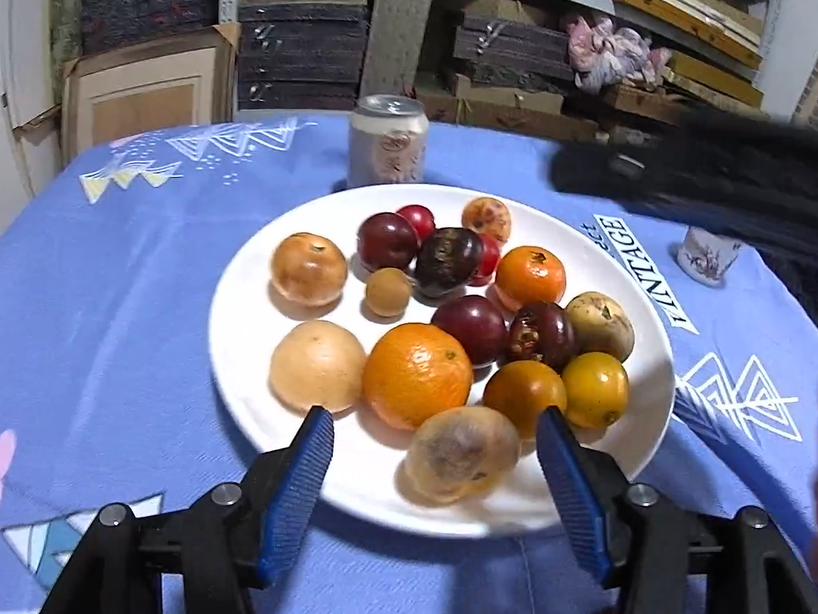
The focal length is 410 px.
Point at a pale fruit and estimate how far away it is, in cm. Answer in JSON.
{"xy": [461, 452], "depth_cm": 13.8}
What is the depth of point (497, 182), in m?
0.399
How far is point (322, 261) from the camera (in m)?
0.214
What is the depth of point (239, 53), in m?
0.949
